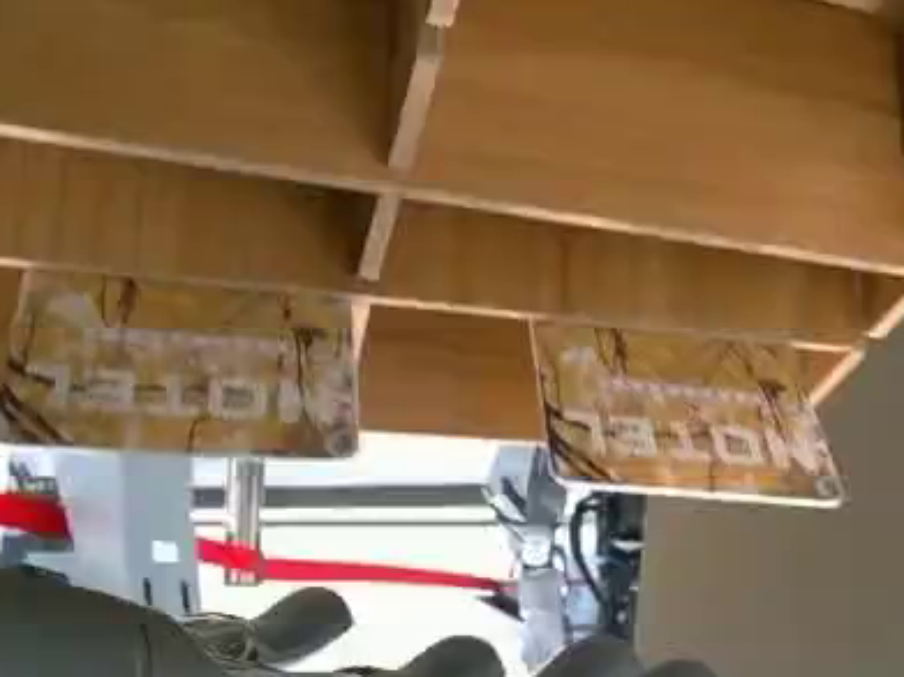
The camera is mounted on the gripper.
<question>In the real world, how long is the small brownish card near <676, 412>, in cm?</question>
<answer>5.4 centimetres</answer>
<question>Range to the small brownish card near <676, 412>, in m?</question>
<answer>0.188 metres</answer>
